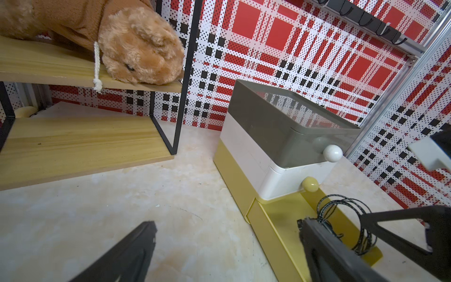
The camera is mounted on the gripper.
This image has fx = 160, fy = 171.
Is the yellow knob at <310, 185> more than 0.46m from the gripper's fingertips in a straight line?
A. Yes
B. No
B. No
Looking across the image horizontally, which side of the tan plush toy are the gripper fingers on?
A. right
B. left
A. right
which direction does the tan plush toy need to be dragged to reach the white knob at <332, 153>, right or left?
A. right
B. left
A. right
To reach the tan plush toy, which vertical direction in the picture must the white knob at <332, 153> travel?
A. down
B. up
B. up
